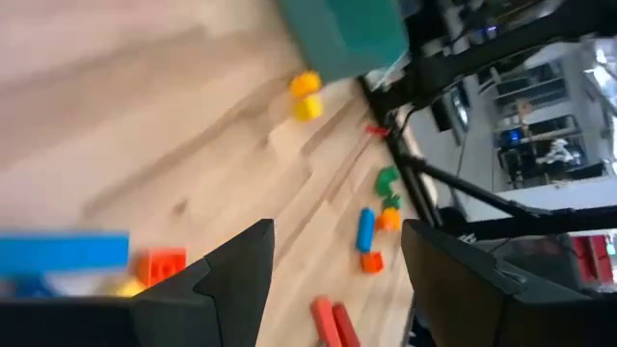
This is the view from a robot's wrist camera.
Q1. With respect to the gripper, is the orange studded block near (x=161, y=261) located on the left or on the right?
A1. left

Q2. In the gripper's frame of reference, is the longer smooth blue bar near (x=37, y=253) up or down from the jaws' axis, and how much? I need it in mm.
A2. It's 58 mm down.

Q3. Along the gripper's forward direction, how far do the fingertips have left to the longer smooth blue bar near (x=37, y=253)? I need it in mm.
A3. About 72 mm along the axis.

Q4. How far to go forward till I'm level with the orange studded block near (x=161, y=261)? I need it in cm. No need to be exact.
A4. 11 cm along the approach axis.

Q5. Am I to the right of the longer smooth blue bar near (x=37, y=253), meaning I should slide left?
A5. Yep.

